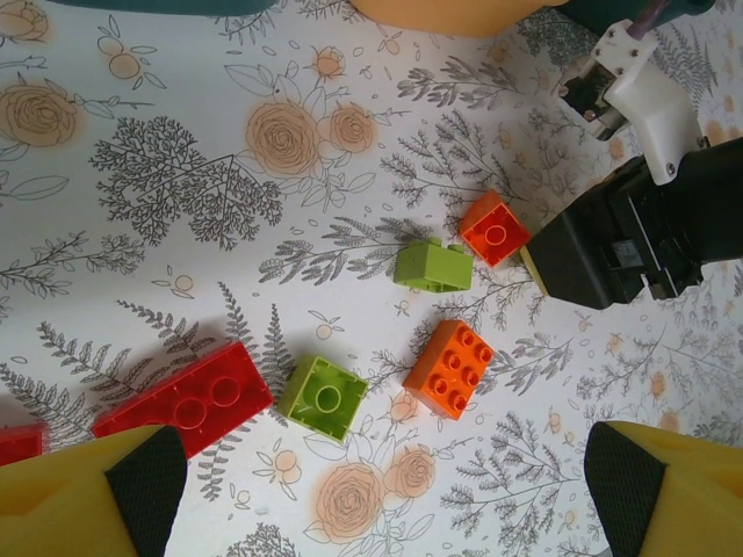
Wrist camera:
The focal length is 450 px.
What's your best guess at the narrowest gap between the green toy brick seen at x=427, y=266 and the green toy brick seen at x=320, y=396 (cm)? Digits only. 5.8
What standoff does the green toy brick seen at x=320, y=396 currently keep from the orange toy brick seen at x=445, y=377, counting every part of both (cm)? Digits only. 3.4
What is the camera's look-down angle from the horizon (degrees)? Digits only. 61
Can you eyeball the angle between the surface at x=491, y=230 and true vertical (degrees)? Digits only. 48
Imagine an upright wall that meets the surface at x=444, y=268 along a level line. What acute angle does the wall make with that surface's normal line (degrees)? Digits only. 1
